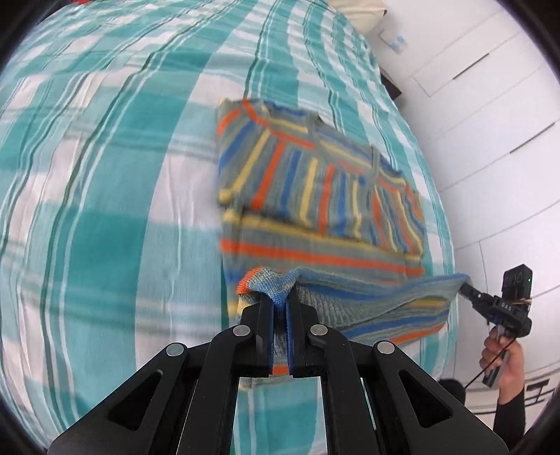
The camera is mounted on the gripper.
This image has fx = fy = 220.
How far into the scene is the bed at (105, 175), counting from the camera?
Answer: 15.2 centimeters.
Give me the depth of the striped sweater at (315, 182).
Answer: 27.2 centimeters.
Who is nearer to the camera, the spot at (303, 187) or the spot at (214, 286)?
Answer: The spot at (214, 286).
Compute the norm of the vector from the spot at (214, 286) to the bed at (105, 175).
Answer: 15.1 centimeters.
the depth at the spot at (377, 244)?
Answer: 29.2 centimeters.
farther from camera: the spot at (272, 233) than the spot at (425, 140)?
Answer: No.
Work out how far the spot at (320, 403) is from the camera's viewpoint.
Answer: 17.6 centimeters.
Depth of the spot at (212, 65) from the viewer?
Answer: 26.1 centimeters.
